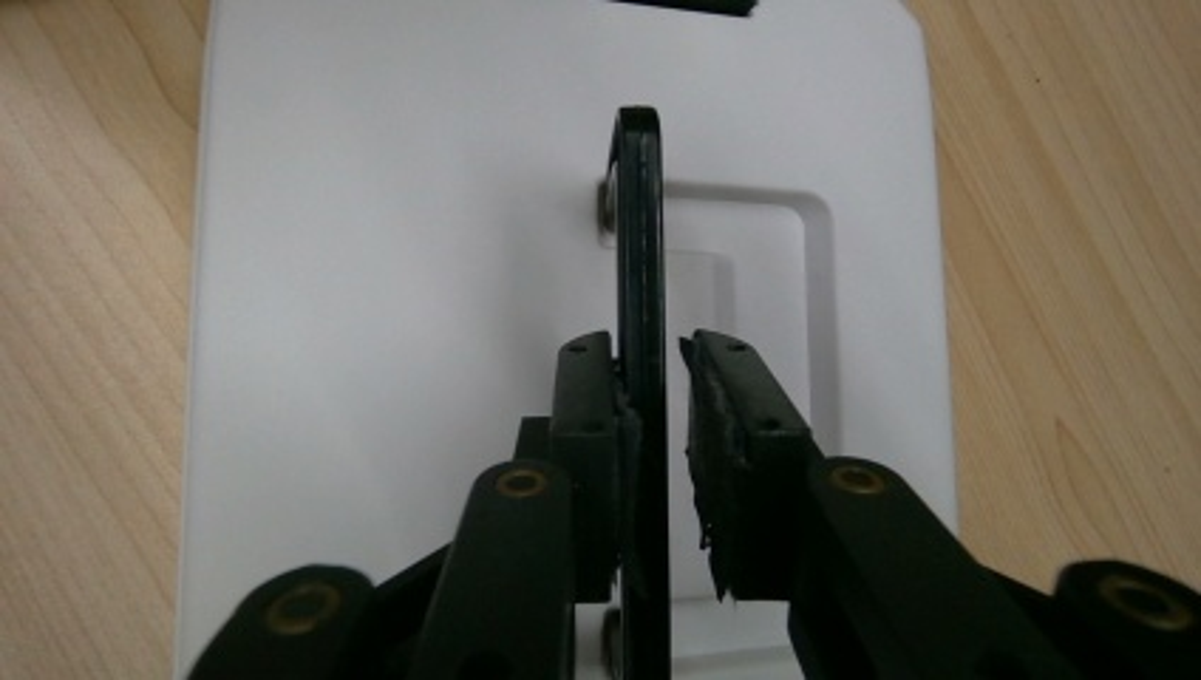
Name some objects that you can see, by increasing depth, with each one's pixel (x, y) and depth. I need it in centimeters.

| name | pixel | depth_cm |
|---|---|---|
| black plastic part | [502, 604] | 6.7 |
| black plastic part | [304, 621] | 6.7 |
| black plastic part | [885, 568] | 7.1 |
| black plastic part | [752, 449] | 9.1 |
| white plastic tray | [397, 245] | 13.0 |

